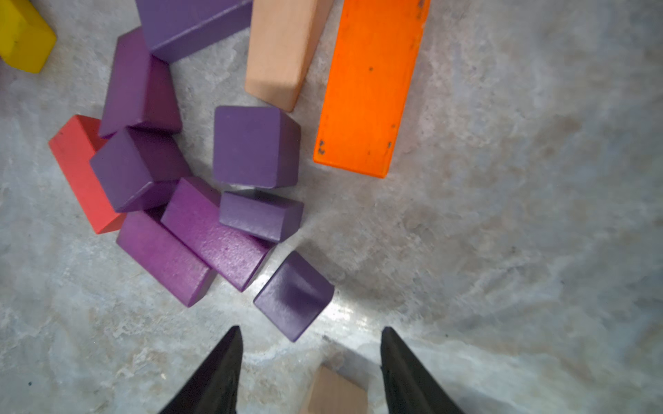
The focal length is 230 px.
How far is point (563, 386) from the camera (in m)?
0.107
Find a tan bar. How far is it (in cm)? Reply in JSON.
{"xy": [333, 392], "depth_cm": 12.1}
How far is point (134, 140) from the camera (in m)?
0.112
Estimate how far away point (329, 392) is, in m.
0.120
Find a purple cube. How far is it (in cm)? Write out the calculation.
Pixel: (294, 296)
Endpoints: (271, 321), (316, 270)
Span in pixels = √((316 − 271)² + (321 − 270)²) = 68 px
Actual span ≈ 3.2 cm
Distance = focal length × actual span ÷ span in pixels = 230 × 3.2 ÷ 68 = 10.8 cm
